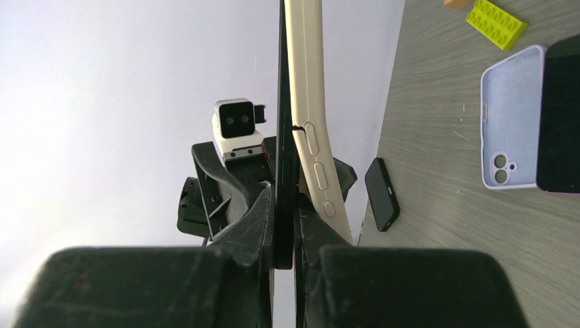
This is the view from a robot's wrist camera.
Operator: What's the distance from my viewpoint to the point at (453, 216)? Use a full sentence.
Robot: The range from the camera to the point at (453, 216) is 40.7 cm.
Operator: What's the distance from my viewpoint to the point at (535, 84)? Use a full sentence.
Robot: The range from the camera to the point at (535, 84) is 31.1 cm.
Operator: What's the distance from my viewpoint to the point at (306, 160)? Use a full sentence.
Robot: The range from the camera to the point at (306, 160) is 10.0 cm.
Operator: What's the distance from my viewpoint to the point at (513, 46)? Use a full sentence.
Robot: The range from the camera to the point at (513, 46) is 34.5 cm.
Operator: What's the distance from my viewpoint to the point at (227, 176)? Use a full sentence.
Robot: The range from the camera to the point at (227, 176) is 26.1 cm.
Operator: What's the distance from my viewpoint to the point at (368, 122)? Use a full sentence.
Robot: The range from the camera to the point at (368, 122) is 73.0 cm.
